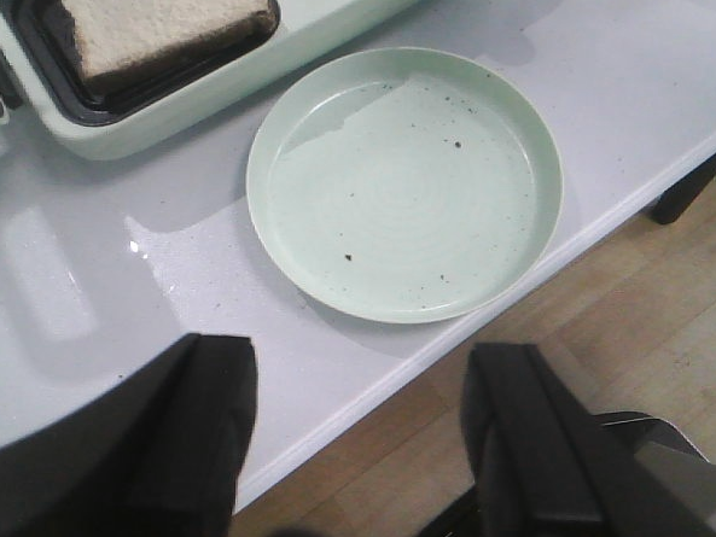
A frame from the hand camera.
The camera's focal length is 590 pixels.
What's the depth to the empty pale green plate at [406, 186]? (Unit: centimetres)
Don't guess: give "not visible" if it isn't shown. 36.1 cm
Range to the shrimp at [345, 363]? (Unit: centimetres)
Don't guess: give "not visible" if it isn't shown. not visible
